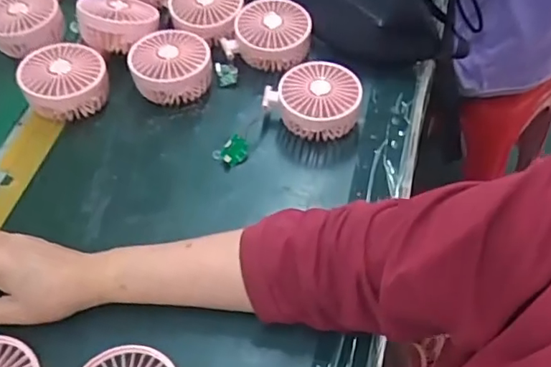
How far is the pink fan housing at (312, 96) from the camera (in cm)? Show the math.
Edge pixels: (262, 100), (362, 100)
Physical span ≈ 10.9 cm
Apparent span = 362 - 262 = 100 px
Focal length ≈ 530 px
Depth = focal length · physical span / apparent span = 530 · 10.9 / 100 = 57.8 cm
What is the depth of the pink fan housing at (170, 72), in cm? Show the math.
Edge pixels: (127, 67), (213, 67)
Physical span ≈ 9.8 cm
Apparent span = 213 - 127 = 86 px
Depth = focal length · physical span / apparent span = 530 · 9.8 / 86 = 60.4 cm
